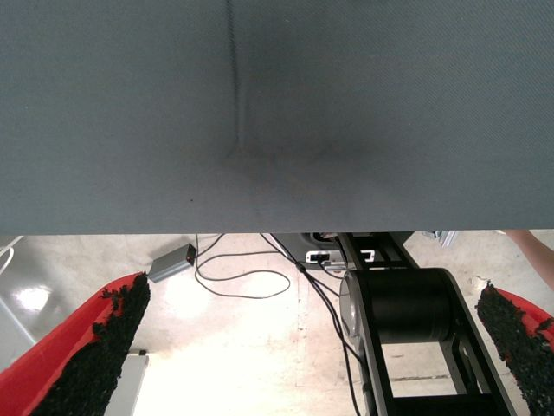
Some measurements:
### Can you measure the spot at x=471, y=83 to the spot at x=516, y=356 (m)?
~0.155 m

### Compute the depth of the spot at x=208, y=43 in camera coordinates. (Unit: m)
Estimated at 0.167 m.

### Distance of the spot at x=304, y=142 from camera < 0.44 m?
yes

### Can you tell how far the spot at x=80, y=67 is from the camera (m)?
It's about 0.171 m away.

